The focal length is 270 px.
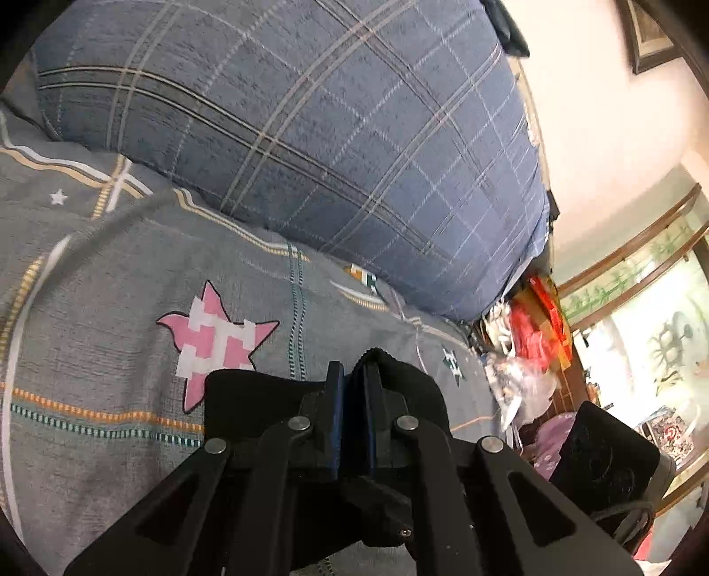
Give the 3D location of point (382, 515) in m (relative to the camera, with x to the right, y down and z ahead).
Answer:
(0.013, 0.098, 0.093)

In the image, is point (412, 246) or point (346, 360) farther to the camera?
point (412, 246)

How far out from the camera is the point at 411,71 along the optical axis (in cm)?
22.1

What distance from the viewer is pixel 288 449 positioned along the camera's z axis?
0.221 feet

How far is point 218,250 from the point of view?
8.59 inches

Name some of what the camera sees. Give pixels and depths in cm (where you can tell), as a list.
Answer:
- blue pillow (333, 133): 24.5 cm
- bed (89, 337)

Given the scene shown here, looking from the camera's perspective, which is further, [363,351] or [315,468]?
[363,351]

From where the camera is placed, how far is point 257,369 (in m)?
0.185

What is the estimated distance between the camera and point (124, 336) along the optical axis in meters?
0.116

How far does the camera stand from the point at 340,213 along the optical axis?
327 mm

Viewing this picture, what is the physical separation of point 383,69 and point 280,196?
0.183 metres

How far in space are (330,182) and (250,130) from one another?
111 millimetres

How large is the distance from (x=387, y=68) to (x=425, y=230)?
0.254 m

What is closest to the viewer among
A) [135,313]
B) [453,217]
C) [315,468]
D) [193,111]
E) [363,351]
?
[315,468]

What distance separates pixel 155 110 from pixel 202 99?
0.044 m

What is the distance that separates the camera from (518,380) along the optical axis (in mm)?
660

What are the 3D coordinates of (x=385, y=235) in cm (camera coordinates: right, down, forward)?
(4.6, -9.0, 38.6)

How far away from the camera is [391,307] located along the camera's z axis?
44.1 centimetres
